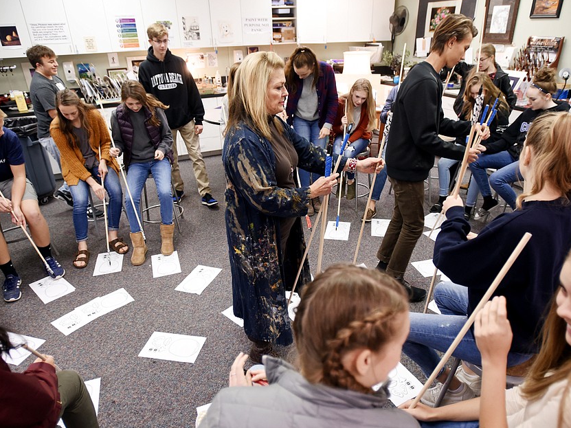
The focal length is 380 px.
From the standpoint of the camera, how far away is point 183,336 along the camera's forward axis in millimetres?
2286

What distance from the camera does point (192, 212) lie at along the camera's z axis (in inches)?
154

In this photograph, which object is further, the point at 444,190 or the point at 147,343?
the point at 444,190

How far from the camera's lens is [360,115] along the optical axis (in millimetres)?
3671

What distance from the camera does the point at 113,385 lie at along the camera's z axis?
1.99m

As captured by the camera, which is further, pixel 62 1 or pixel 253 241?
pixel 62 1

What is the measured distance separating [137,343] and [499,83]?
12.9 ft

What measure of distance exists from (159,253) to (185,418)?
1647 millimetres

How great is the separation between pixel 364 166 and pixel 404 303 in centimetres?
142

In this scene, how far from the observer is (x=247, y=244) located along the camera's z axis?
1735 millimetres

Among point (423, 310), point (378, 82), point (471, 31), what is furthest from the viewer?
point (378, 82)

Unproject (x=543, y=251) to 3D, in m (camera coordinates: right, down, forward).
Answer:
(0.81, 0.12, 1.16)

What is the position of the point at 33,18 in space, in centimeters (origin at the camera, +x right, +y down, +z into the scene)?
(-292, -226, 456)

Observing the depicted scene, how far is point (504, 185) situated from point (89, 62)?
5269 millimetres

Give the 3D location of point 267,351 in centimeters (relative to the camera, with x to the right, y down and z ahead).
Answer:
(-10, 76, 207)

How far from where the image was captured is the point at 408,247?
7.73 feet

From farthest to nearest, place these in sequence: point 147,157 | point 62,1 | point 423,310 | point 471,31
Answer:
point 62,1 → point 147,157 → point 423,310 → point 471,31

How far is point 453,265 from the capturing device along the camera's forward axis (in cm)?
135

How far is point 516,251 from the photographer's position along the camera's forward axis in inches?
36.9

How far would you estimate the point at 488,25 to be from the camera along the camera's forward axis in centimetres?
540

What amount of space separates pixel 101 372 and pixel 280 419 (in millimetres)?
1785

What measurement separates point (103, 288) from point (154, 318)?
593 mm

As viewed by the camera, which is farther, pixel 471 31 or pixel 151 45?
pixel 151 45
